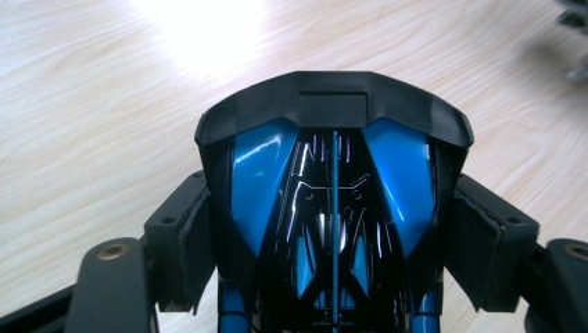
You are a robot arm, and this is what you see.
(1) Which is nearest the camera out of the surface at (222, 128) and the surface at (150, 153)?
a. the surface at (222, 128)
b. the surface at (150, 153)
Solution: a.
(2) Depth estimate for the surface at (319, 27), please.
a. 73.1 cm
b. 44.2 cm
c. 26.7 cm
d. 120.8 cm
Solution: c.
(3) distance from camera to the surface at (373, 239)?
a. 7.5 cm
b. 26.7 cm
c. 14.1 cm
Solution: a.
(4) At what distance from the camera does the surface at (412, 104) appear?
a. 7.3 cm
b. 3.3 cm
Solution: a.
